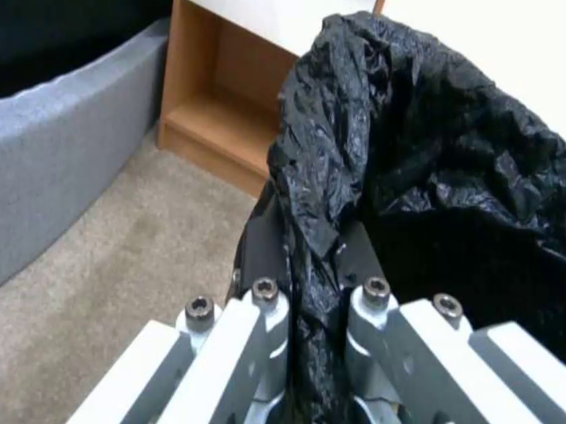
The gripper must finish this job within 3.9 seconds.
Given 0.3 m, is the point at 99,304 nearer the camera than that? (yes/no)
no

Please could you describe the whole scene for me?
A two-jawed gripper with pale arms and visible bolts is gripping a crinkled black plastic bag or liner, which spreads out to the right. Behind it are a beige carpet, a wooden unit with an open compartment, and a curved grey surface on the left.

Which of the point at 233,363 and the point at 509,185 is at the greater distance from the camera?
Looks like the point at 509,185.

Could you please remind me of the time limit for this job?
3.9 seconds

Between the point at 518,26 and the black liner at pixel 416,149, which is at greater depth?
The point at 518,26 is the more distant one.

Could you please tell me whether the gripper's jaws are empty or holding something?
The jaws are holding a bunched-up part of some black plastic.

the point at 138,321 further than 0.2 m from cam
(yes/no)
yes

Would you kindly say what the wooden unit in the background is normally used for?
Storing or displaying things

